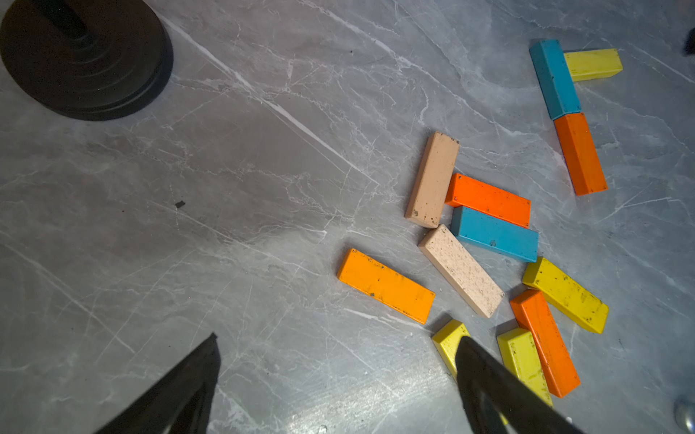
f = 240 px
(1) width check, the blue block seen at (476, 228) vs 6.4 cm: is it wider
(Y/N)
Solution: N
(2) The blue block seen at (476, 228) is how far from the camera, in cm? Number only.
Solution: 23.5
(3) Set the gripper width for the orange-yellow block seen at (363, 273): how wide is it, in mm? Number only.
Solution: 27
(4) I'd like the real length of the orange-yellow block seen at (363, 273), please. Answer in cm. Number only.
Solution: 8.7
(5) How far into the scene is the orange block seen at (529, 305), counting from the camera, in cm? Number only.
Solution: 23.5
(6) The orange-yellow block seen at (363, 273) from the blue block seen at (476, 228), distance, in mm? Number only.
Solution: 121
